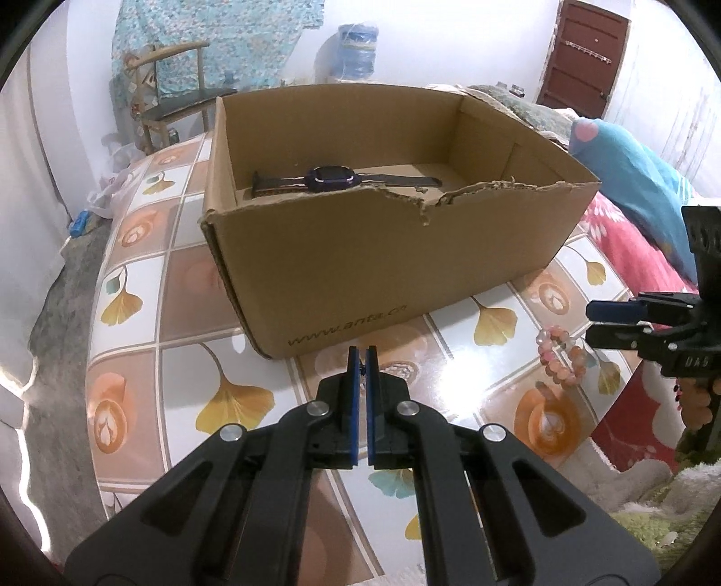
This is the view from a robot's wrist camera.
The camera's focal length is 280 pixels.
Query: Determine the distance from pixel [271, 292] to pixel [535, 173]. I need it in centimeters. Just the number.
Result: 29
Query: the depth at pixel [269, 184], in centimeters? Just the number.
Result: 27
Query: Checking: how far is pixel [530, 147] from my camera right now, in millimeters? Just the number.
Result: 231
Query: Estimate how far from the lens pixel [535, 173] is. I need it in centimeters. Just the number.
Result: 24
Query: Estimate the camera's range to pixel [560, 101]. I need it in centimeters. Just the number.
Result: 172
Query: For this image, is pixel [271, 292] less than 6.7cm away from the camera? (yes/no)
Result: No
